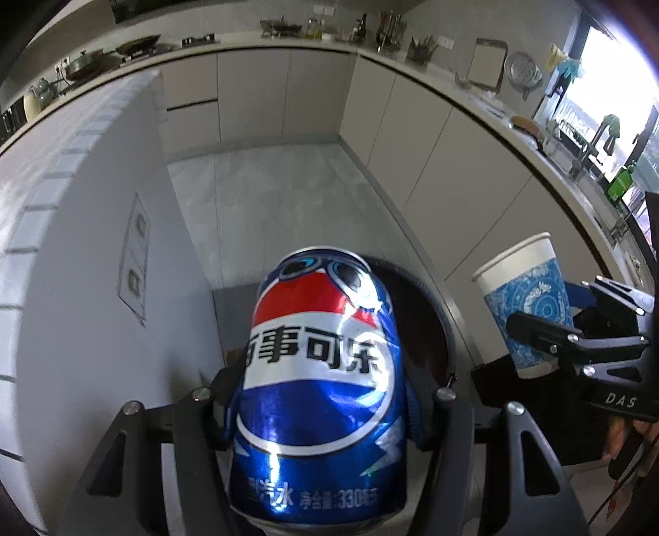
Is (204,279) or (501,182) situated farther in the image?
(204,279)

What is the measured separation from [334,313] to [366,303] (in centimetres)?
1.5

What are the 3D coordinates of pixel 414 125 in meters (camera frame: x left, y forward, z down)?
(-0.402, 0.890, -0.679)

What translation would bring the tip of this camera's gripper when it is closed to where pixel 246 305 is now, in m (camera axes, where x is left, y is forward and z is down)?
(0.284, 0.792, 0.058)

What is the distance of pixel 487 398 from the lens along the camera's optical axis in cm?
80.6

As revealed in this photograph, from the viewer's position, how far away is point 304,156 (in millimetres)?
1479

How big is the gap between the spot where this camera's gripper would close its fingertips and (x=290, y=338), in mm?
50

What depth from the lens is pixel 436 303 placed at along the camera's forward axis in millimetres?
301

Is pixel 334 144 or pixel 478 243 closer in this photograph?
pixel 478 243

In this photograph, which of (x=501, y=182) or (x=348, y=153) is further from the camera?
(x=348, y=153)

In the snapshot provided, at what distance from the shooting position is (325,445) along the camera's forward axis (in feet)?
0.20

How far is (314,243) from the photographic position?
3.679 ft

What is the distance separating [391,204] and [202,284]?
988 millimetres

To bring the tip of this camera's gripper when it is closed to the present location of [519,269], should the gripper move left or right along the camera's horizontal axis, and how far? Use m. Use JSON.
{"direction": "right", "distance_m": 0.117}

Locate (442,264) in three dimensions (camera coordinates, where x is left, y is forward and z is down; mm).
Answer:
(-519, 990, -73)

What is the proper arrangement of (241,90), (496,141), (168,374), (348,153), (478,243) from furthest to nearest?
(348,153)
(241,90)
(478,243)
(496,141)
(168,374)

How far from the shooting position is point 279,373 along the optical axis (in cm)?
7.7

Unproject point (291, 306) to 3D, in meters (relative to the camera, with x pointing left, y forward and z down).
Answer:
(0.011, 0.092, 0.009)

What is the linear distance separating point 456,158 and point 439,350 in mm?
794

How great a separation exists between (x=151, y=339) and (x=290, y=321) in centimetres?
27.2

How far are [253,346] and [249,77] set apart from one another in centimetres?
151.2

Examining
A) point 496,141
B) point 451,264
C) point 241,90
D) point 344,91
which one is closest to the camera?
point 496,141

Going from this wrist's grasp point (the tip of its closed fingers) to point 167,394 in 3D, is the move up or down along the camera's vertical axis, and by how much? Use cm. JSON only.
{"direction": "down", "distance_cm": 11.0}

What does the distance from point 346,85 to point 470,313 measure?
56.95 inches

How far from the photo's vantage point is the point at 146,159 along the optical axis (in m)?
0.30

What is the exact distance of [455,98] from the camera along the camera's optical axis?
627 mm

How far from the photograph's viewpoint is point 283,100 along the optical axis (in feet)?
3.97
